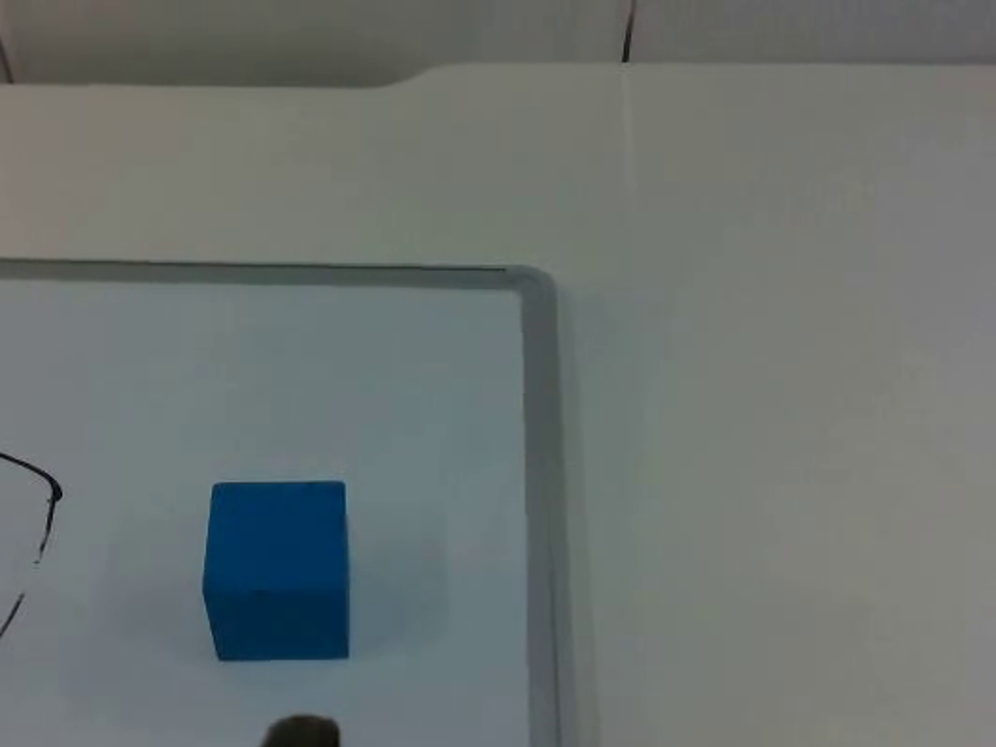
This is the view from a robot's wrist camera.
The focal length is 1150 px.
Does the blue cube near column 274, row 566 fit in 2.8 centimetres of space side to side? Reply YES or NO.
NO

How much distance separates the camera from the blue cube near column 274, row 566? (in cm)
roughly 39.5 centimetres

